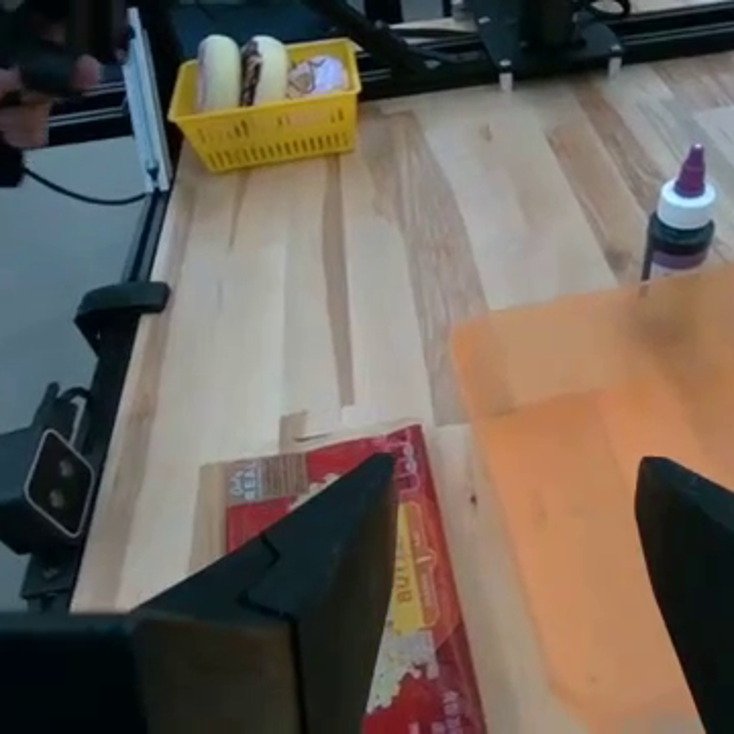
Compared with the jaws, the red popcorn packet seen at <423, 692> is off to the left.
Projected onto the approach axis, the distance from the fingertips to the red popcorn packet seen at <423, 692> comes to 104 millimeters.
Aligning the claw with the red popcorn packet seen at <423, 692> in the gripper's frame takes 24 millimeters to the left and 156 millimeters down.
